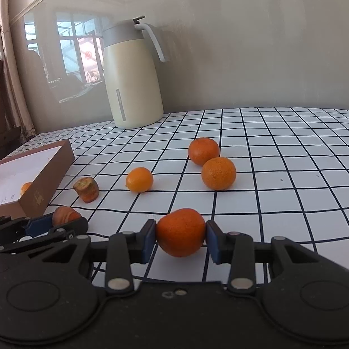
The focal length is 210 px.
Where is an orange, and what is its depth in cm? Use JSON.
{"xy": [181, 232], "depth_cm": 12.4}
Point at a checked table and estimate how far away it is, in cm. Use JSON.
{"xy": [312, 166], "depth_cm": 24.5}
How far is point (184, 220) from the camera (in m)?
0.129
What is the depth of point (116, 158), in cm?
36.3
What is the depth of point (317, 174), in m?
0.228
